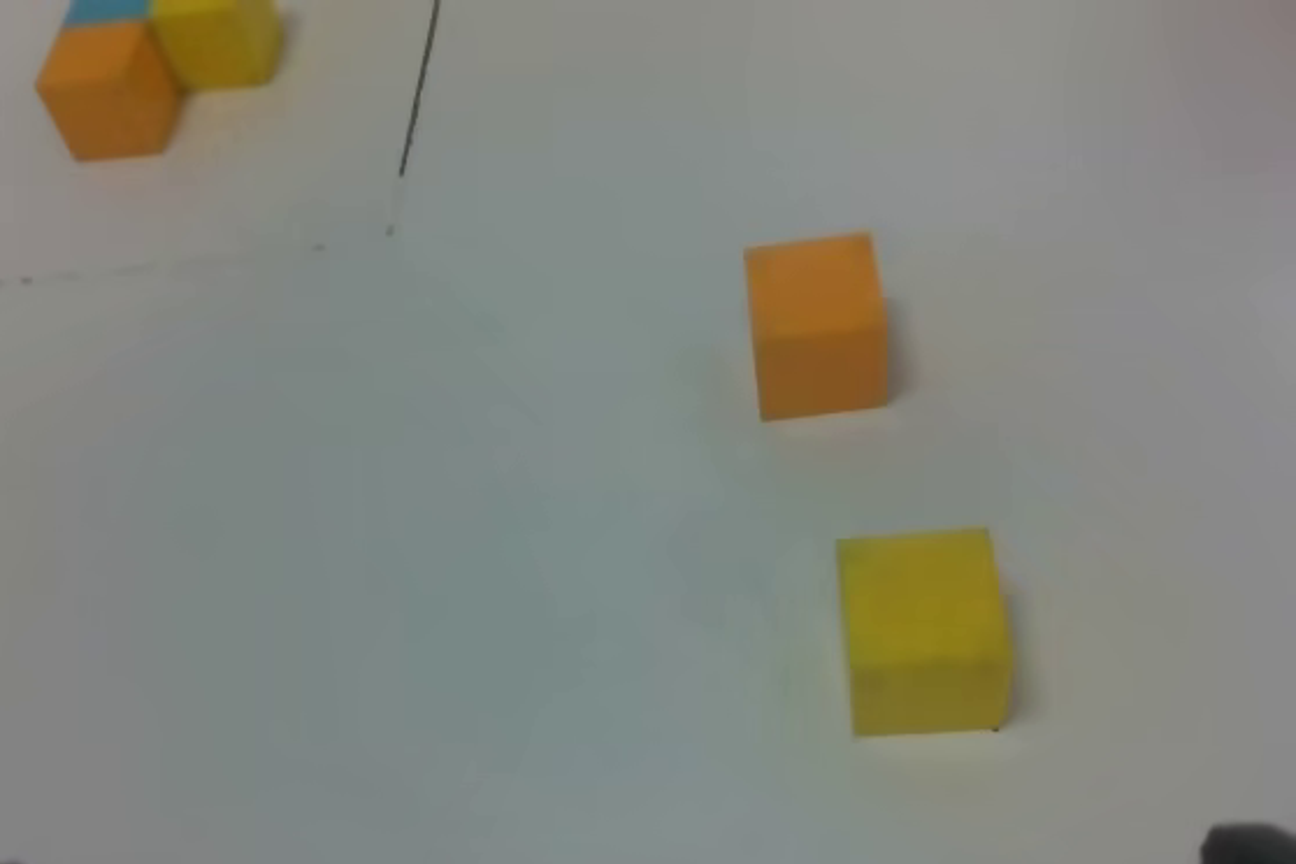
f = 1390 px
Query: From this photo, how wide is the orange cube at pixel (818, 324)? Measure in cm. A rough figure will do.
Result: The true width of the orange cube at pixel (818, 324) is 4 centimetres.
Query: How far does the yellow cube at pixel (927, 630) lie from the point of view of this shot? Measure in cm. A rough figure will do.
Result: Seen from the camera, the yellow cube at pixel (927, 630) lies at a depth of 36 centimetres.
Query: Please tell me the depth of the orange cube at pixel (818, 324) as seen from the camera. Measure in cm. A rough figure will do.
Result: The estimated depth of the orange cube at pixel (818, 324) from the camera is 43 centimetres.
